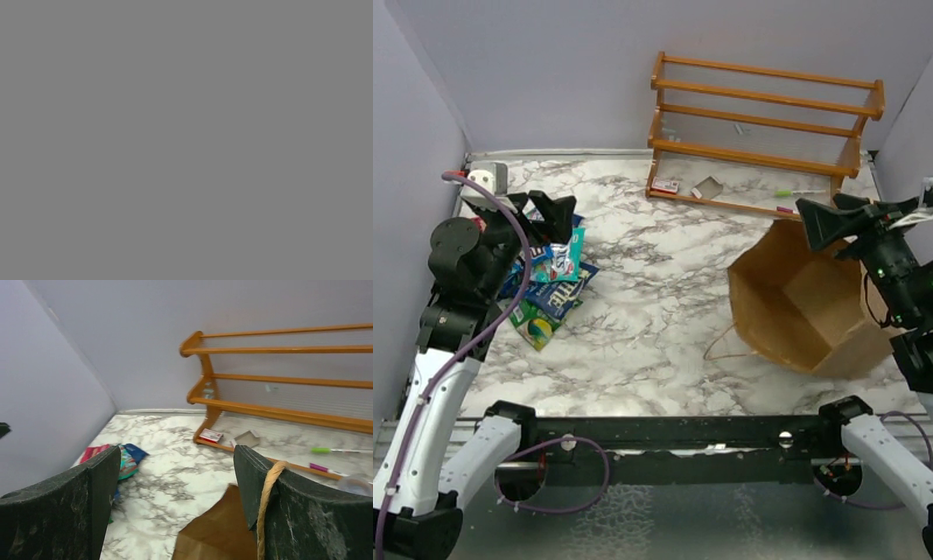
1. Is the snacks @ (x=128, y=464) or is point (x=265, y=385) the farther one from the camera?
the snacks @ (x=128, y=464)
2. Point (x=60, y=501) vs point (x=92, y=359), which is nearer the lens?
point (x=60, y=501)
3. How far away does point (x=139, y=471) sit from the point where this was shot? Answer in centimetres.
74.9cm
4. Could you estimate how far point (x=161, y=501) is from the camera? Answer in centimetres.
63.3cm
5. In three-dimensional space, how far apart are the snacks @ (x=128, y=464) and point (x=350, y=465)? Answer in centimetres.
60.3cm
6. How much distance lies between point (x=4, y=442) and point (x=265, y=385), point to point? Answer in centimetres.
81.9cm
